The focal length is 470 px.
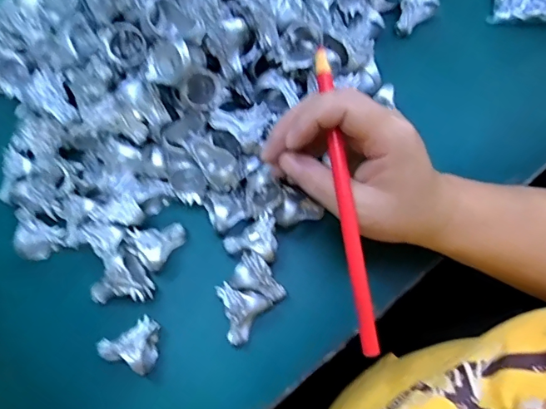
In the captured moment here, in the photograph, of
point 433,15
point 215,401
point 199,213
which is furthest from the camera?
point 433,15

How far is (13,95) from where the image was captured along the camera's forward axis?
1.116ft

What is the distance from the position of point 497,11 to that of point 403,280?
0.235m

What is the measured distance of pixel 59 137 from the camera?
324 mm

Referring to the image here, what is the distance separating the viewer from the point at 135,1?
0.951 feet

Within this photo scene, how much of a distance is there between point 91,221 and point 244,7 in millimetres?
174

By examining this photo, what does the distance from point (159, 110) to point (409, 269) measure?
0.203m

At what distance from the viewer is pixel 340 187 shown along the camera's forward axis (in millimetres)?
260

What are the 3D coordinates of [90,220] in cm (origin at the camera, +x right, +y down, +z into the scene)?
(-12.4, 1.1, 32.0)

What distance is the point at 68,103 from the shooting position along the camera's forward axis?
0.314 m

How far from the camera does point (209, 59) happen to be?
306 millimetres

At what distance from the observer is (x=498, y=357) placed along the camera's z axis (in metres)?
0.246

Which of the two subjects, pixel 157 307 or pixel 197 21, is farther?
pixel 157 307

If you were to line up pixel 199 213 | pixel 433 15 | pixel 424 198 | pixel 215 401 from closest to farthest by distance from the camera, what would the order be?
pixel 424 198, pixel 215 401, pixel 199 213, pixel 433 15

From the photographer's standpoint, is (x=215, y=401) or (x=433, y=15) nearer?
(x=215, y=401)

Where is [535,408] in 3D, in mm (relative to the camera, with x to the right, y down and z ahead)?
(116, 90, 208)

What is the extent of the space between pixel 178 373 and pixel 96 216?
0.389 feet

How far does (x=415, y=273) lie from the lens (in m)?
0.331

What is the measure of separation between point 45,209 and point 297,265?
0.179 m

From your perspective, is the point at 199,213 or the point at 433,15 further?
the point at 433,15

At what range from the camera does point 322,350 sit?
32.1cm

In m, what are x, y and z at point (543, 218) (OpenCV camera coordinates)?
(0.169, 0.009, 0.294)

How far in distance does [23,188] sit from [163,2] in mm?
158
